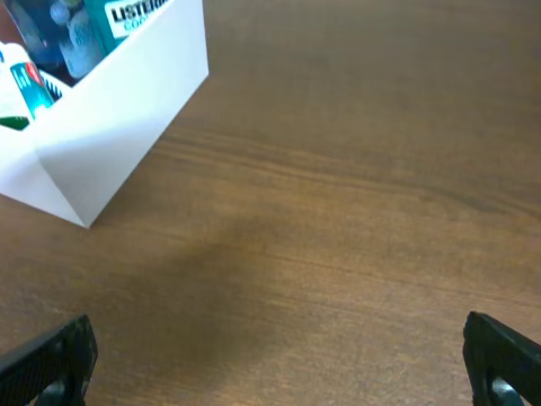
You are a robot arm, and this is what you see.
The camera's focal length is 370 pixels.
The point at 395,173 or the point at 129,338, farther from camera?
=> point at 395,173
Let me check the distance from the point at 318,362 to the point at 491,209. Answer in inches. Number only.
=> 7.2
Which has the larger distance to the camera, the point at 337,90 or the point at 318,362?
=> point at 337,90
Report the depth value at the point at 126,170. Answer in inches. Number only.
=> 10.8
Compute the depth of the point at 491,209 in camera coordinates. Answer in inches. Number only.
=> 11.2
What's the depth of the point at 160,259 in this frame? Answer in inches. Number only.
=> 9.6
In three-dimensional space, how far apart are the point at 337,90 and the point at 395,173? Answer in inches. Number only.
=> 4.2
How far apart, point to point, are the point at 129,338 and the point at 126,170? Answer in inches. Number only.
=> 4.8
